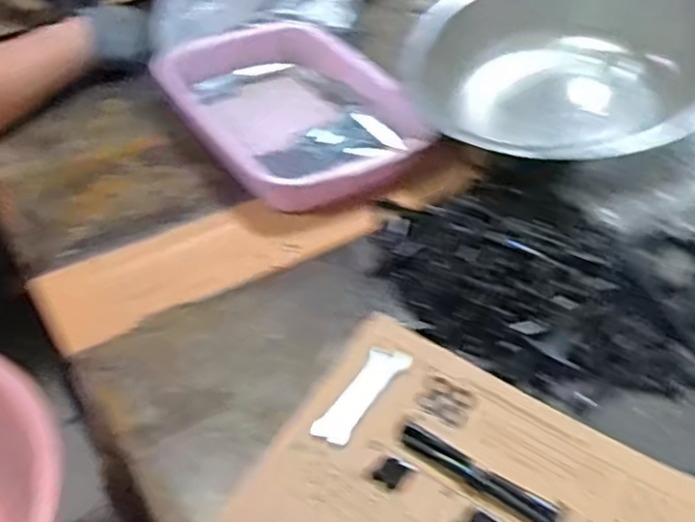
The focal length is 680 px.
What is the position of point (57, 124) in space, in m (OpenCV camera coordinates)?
(-0.373, -0.176, 0.853)

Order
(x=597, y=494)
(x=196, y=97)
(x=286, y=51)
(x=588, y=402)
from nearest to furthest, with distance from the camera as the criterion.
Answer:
(x=597, y=494), (x=588, y=402), (x=196, y=97), (x=286, y=51)

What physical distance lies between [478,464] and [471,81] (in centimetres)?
52.5

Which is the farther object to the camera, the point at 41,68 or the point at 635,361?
the point at 41,68

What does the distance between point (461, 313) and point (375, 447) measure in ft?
0.54

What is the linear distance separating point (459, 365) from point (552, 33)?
18.89 inches

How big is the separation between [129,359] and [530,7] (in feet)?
2.07

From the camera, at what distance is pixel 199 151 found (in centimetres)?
83.7

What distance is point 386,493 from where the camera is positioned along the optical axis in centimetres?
51.0

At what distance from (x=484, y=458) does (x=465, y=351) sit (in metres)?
0.11

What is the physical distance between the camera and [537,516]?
1.664 ft

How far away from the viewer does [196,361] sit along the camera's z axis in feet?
1.97

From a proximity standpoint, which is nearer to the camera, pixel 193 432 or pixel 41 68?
pixel 193 432

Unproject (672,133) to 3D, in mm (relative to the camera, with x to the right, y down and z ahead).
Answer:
(318, -125, 704)

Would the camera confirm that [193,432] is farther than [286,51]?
No

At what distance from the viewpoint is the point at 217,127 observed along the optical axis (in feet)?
2.63

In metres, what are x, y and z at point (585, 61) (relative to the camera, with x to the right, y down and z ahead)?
(0.293, -0.247, 0.877)

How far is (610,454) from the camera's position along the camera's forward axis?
0.55m

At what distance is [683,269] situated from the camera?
716 millimetres

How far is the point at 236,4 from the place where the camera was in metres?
0.91

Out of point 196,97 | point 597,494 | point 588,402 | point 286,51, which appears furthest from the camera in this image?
point 286,51

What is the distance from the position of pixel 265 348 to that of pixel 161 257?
6.77 inches

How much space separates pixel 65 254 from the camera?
66.4cm
